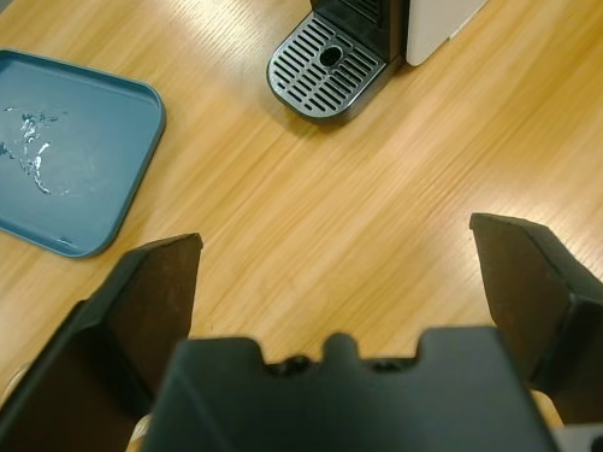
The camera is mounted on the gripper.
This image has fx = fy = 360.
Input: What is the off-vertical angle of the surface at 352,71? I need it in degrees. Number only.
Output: 88
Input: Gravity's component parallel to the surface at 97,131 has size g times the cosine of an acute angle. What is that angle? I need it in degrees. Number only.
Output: 89
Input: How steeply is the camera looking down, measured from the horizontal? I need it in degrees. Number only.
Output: 70
